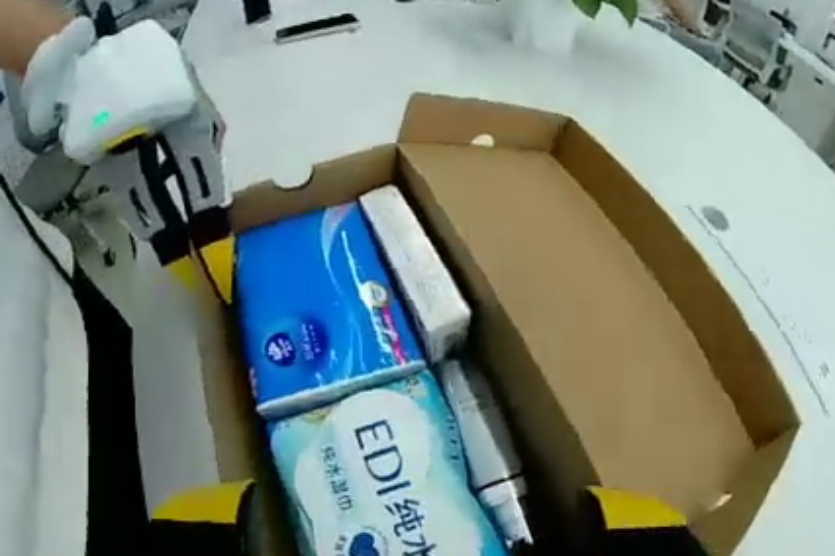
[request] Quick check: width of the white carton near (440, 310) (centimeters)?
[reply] around 2.9 centimeters
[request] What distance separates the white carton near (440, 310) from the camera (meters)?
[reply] around 0.222 meters
